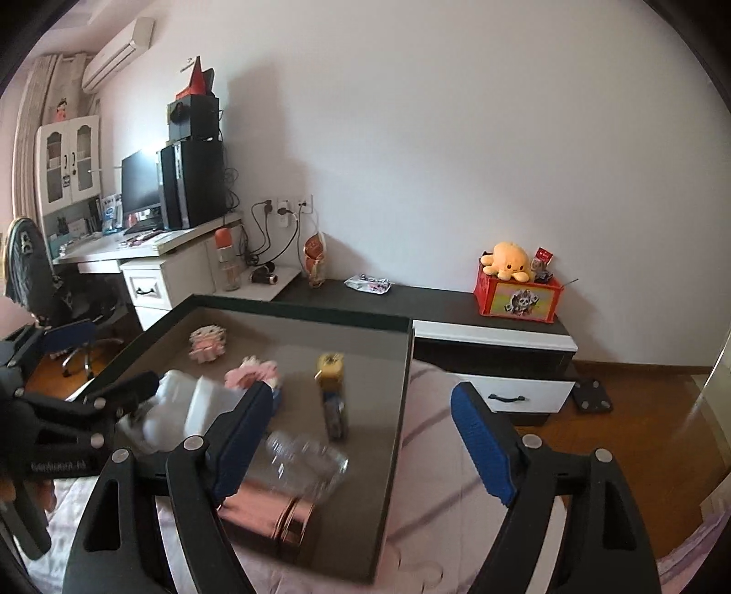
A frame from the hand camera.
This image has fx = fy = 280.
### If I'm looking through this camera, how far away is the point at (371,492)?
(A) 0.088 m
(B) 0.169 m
(B)

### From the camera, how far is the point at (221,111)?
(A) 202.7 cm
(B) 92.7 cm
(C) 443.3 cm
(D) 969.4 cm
(B)

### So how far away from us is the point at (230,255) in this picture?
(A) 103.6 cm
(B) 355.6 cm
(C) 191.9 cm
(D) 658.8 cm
(A)

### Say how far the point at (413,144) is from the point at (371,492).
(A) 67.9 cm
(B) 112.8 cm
(B)

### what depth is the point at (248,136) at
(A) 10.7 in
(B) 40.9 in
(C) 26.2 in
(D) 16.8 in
(B)

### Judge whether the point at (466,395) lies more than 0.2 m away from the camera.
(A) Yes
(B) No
(B)

